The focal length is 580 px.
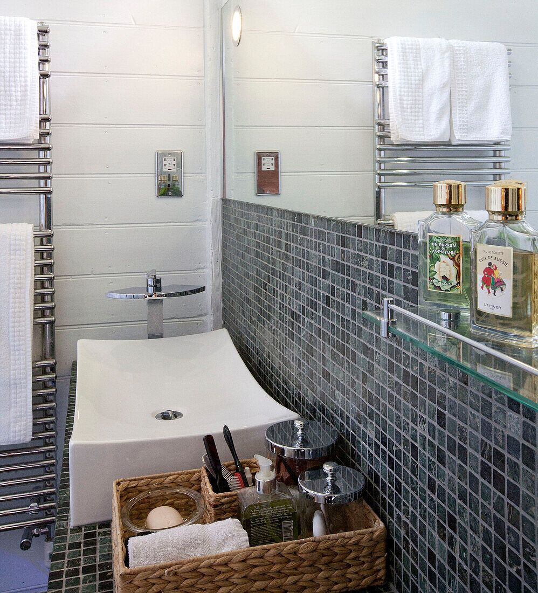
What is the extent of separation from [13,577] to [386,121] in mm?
1912

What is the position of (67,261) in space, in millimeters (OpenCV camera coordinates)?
(-646, -113, 1873)

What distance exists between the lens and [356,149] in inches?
32.8

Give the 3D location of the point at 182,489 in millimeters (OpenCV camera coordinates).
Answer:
(-137, 306, 923)

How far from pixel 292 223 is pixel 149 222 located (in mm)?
897

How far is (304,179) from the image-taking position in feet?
3.62

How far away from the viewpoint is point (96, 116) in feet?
5.99

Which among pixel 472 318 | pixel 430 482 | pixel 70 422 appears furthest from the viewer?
pixel 70 422

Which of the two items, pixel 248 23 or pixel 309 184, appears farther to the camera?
pixel 248 23

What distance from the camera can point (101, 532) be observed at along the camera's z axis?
931mm

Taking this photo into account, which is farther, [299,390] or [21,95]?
[21,95]

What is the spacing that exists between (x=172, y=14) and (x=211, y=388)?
1.21 metres

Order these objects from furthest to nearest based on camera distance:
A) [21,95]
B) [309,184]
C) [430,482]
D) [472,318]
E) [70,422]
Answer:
1. [21,95]
2. [70,422]
3. [309,184]
4. [430,482]
5. [472,318]

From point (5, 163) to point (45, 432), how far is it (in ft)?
2.76

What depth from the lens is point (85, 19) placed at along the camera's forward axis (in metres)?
1.77

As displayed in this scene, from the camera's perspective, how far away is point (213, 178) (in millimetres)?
1937

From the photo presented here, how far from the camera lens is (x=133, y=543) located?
74 cm

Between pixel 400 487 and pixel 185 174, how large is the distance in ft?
4.65

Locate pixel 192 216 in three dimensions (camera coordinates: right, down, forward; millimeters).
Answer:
(-256, -266, 1954)

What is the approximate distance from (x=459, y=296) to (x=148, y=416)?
0.87 meters

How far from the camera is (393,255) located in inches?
28.8

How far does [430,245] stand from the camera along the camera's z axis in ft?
1.88
